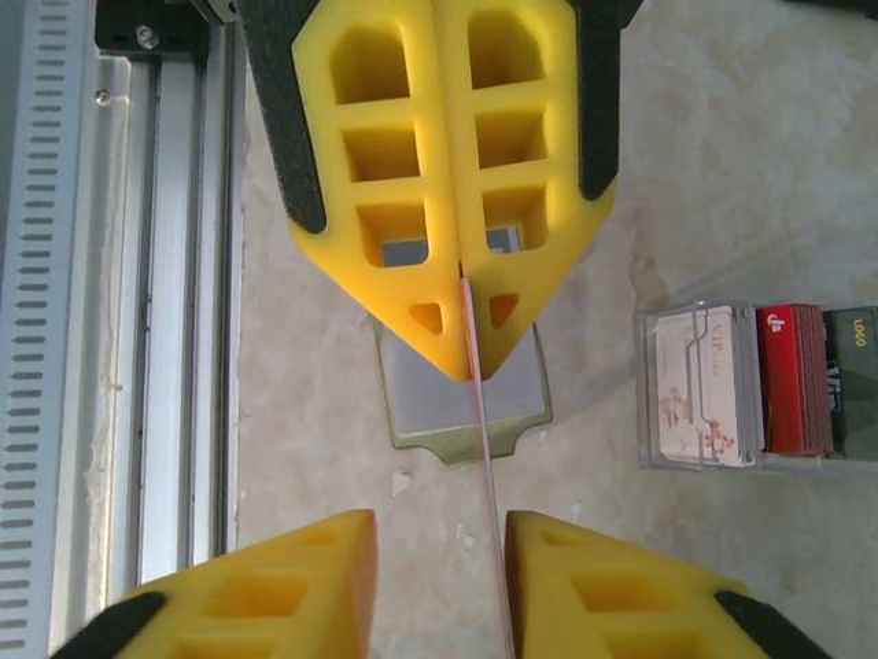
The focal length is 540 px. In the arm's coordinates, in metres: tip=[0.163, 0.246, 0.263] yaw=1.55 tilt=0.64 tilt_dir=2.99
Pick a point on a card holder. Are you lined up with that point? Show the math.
Card holder: pixel (425, 405)
Spot straight below the gripper: (400, 464)
Offset right in the picture ≈ 0.016 m
Offset up in the picture ≈ 0.036 m
Picture right, in the arm's axes = (cos(yaw), sin(yaw)) = (cos(1.55), sin(1.55)) = (0.021, 1.000)
Picture up, in the arm's axes = (-sin(yaw), cos(yaw)) = (-1.000, 0.021)
Move = offset right * picture right + offset up * picture up = 0.016 * (0.021, 1.000) + 0.036 * (-1.000, 0.021) = (-0.036, 0.017) m
Target = tip + move = (0.163, 0.246) + (-0.036, 0.017) = (0.127, 0.263) m
Length of the move = sqrt((-0.036)^2 + 0.017^2) = 0.040 m
Lined up (within 0.02 m)? 0.040 >= 0.02, so no
